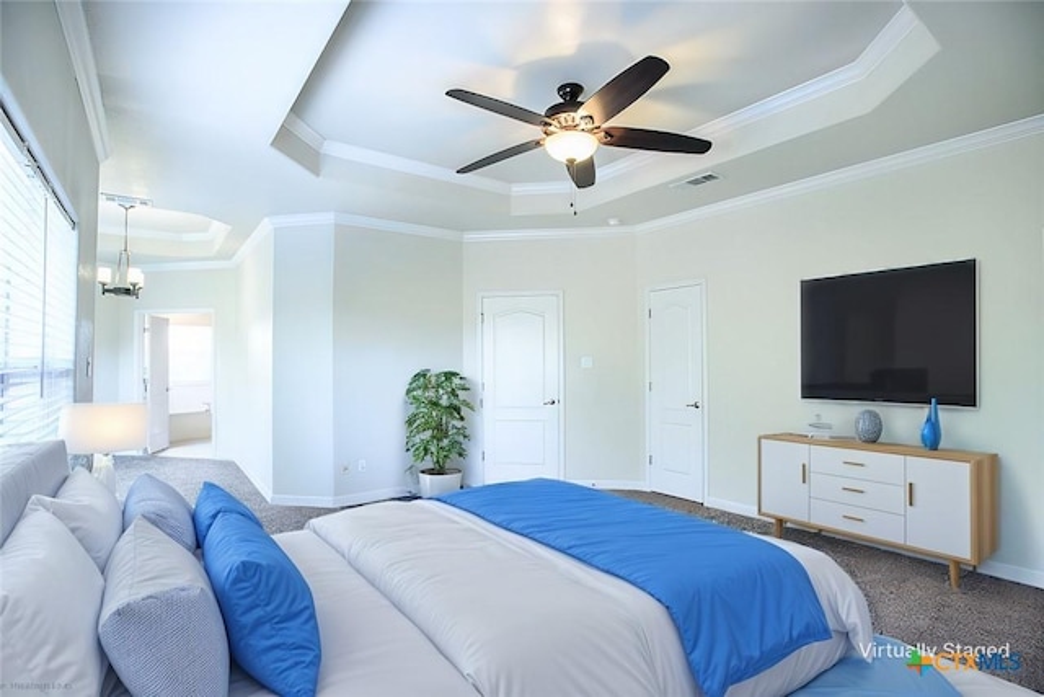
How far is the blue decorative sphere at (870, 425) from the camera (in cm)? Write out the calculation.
Edges: (869, 408), (869, 443)
True span ≈ 22.5 cm
Apparent span = 443 - 408 = 35 px
Focal length ≈ 570 px
Distance from the camera = focal length * true span / apparent span = 570 * 22.5 / 35 = 366.4 cm
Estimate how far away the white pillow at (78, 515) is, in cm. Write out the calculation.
Edges: (30, 496), (109, 558)
True span ≈ 26.9 cm
Apparent span = sqrt((109 - 30)^2 + (558 - 496)^2) = 100 px
Distance from the camera = focal length * true span / apparent span = 570 * 26.9 / 100 = 153.3 cm
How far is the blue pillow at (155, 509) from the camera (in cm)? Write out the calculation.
Edges: (123, 499), (193, 523)
True span ≈ 24.1 cm
Apparent span = sqrt((193 - 123)^2 + (523 - 499)^2) = 74 px
Distance from the camera = focal length * true span / apparent span = 570 * 24.1 / 74 = 185.6 cm
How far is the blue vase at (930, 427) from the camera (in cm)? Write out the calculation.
Edges: (931, 397), (931, 450)
True span ≈ 31.5 cm
Apparent span = 450 - 397 = 53 px
Distance from the camera = focal length * true span / apparent span = 570 * 31.5 / 53 = 338.8 cm
